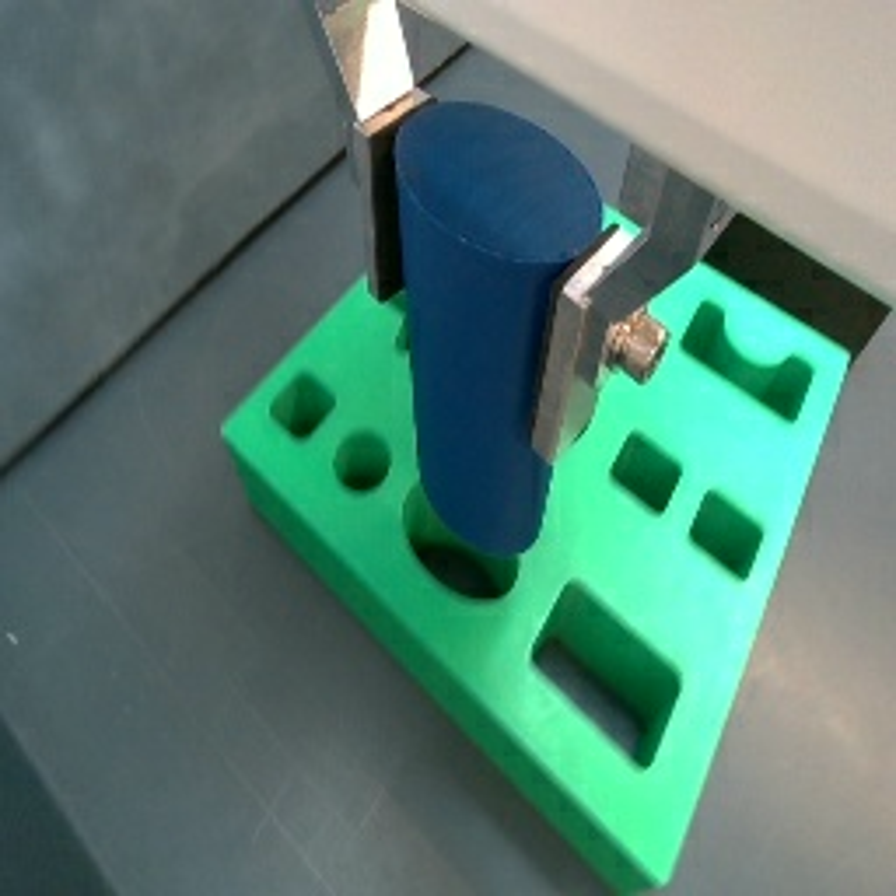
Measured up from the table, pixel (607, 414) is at 2.0 inches.
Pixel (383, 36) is 7.7 inches above the table.
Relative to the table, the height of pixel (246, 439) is 2.0 inches.
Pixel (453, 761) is 0.0 inches above the table.
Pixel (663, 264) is 7.6 inches above the table.
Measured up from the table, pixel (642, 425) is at 2.0 inches.
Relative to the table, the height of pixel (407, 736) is 0.0 inches.
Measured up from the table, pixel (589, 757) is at 2.0 inches.
